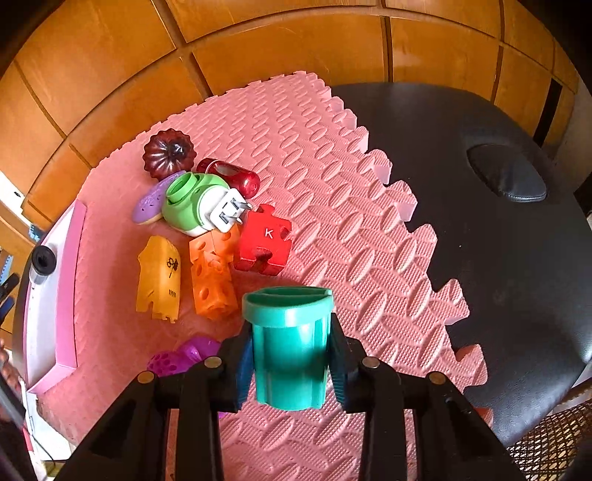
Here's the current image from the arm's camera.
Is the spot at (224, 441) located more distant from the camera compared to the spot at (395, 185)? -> no
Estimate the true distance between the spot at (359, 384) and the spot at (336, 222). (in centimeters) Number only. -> 11.6
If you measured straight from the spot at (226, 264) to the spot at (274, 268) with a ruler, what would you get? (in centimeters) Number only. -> 3.3
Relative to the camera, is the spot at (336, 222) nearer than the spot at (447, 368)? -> no
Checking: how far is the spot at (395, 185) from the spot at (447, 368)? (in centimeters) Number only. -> 14.1
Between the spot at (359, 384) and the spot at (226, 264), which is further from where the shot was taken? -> spot at (226, 264)
